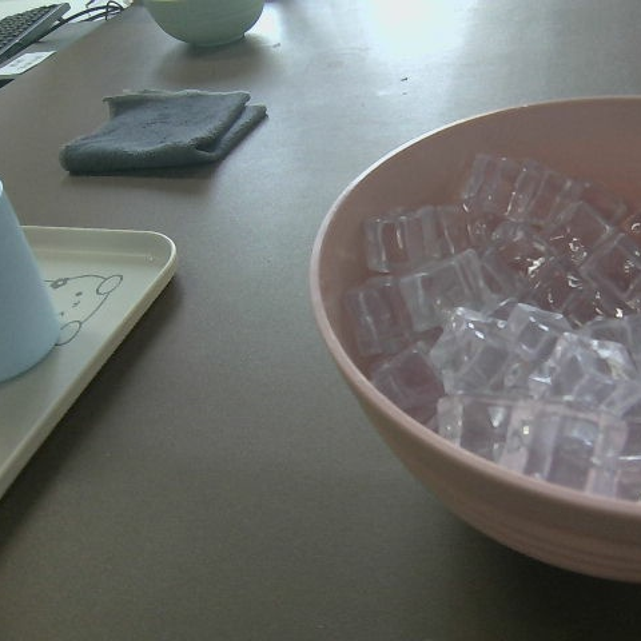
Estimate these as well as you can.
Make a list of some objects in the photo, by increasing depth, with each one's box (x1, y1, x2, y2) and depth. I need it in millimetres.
- clear plastic ice cube: [498, 402, 624, 490]; 150 mm
- clear plastic ice cube: [437, 394, 534, 461]; 163 mm
- clear plastic ice cube: [370, 342, 445, 423]; 202 mm
- clear plastic ice cube: [398, 248, 493, 331]; 216 mm
- clear plastic ice cube: [343, 276, 414, 355]; 216 mm
- clear plastic ice cube: [542, 202, 613, 264]; 259 mm
- gray cloth: [59, 89, 266, 174]; 511 mm

